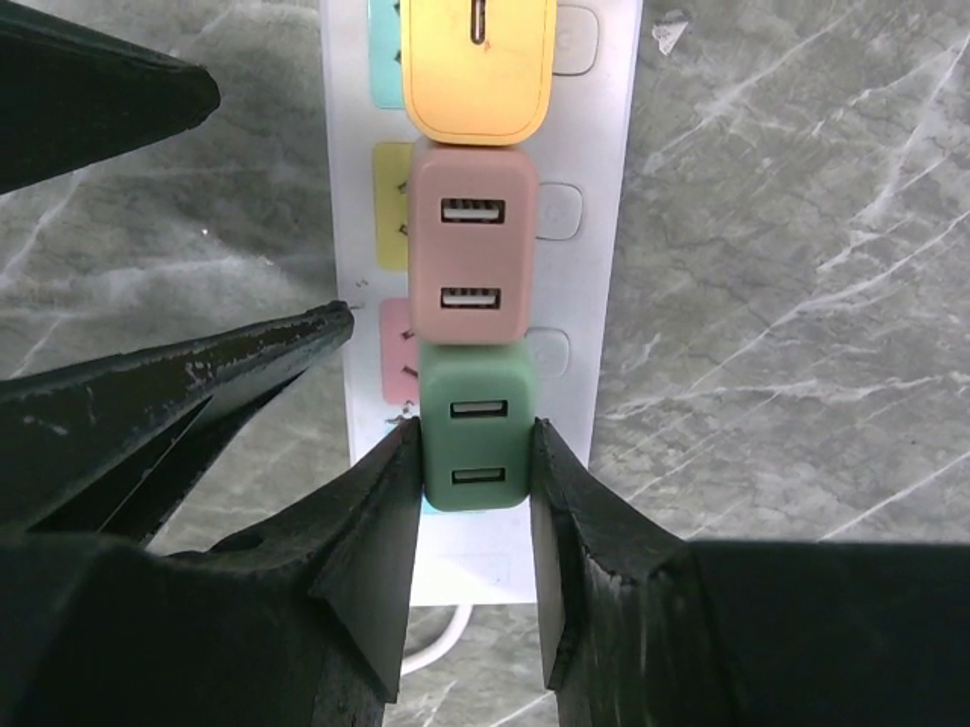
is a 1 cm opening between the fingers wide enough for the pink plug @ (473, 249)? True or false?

false

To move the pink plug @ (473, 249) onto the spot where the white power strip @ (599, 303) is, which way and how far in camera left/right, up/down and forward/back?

right by 3.5 cm, down by 0.6 cm, forward by 5.5 cm

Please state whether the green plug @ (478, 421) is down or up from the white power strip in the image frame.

down

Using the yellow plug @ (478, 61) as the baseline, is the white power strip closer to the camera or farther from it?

farther

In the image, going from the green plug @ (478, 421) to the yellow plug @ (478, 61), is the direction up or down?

up

